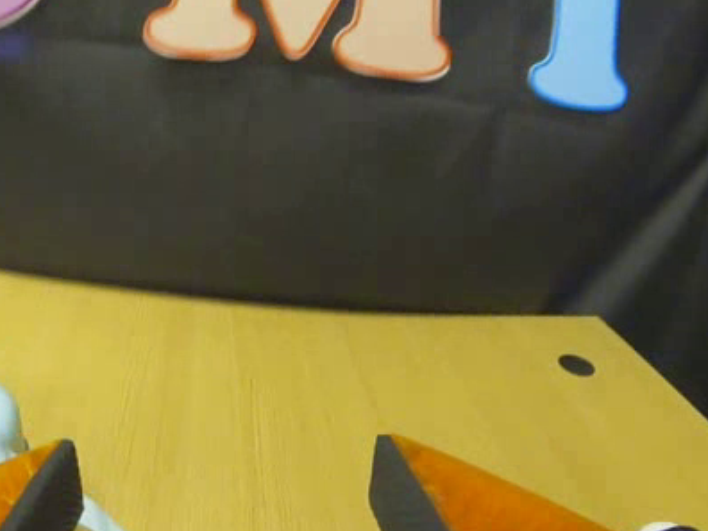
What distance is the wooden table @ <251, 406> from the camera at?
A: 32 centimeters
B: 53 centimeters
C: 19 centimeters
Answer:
B
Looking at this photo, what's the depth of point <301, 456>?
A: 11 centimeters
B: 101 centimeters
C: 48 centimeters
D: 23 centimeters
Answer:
C
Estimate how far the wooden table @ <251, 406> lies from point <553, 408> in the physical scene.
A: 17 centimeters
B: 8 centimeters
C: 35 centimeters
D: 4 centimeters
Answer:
C
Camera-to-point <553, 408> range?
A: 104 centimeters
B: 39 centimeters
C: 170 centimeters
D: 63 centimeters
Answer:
D
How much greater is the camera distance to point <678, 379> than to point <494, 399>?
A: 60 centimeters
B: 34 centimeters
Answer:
B
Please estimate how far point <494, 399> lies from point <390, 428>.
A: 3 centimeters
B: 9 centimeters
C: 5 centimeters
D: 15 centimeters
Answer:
D
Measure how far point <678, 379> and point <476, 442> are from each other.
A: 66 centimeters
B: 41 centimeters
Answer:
A
